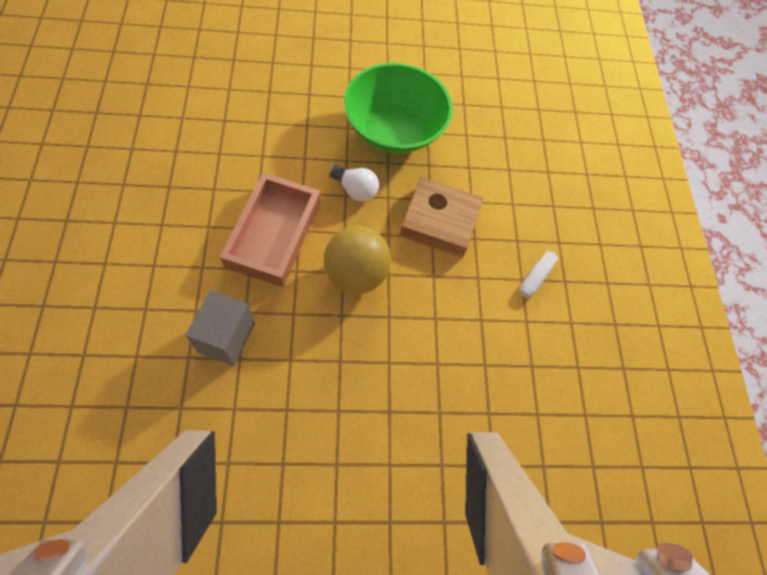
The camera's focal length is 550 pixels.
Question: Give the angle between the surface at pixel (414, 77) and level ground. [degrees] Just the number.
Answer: 66

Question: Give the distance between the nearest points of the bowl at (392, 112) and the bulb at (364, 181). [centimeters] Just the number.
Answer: 2

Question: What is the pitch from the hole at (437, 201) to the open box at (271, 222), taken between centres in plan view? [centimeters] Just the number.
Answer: 15

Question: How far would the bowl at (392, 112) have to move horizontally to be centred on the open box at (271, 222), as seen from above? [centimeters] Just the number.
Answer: 17

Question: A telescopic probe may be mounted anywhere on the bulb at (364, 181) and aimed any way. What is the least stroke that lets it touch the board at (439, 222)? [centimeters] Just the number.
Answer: 3

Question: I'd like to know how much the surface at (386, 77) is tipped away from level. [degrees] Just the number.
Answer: 63

